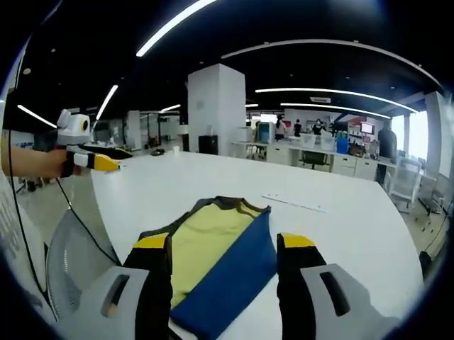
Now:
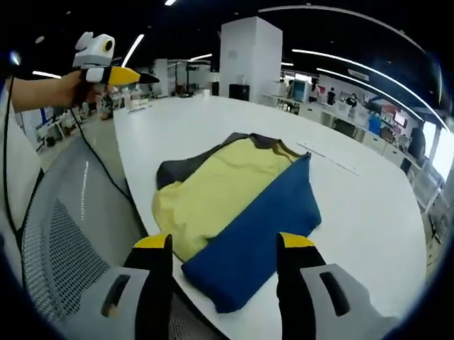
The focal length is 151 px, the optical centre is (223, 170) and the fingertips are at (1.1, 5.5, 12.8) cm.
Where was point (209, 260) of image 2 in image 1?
[189, 306]
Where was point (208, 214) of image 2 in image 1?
[184, 275]
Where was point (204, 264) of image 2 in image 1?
[186, 309]
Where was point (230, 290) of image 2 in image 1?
[208, 325]
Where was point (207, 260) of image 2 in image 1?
[188, 306]
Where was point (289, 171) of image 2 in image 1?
[251, 227]
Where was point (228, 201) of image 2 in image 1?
[199, 262]
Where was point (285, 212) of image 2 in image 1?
[247, 265]
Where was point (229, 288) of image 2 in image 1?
[207, 324]
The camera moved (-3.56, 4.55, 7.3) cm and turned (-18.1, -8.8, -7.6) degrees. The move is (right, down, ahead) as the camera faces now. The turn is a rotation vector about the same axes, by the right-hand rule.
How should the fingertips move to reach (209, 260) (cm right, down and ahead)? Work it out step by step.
Same point in image 1: (189, 306)
Lens distortion: too large to triangulate
Depth ≈ 16.2 cm
Right of the camera ≈ -1.8 cm
Down from the camera ≈ 11.3 cm
Offset = (right, down, depth) - fingertips = (-1.8, 11.3, 16.2) - (1.1, 5.5, 12.8) = (-2.9, 5.8, 3.4) cm
Between the fingers? no
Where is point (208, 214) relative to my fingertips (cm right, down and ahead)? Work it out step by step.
Same point in image 1: (184, 275)
Lens distortion: too large to triangulate
Depth ≈ 24.3 cm
Right of the camera ≈ -2.5 cm
Down from the camera ≈ 7.5 cm
Offset = (right, down, depth) - fingertips = (-2.5, 7.5, 24.3) - (1.1, 5.5, 12.8) = (-3.6, 2.0, 11.5) cm
Between the fingers? no
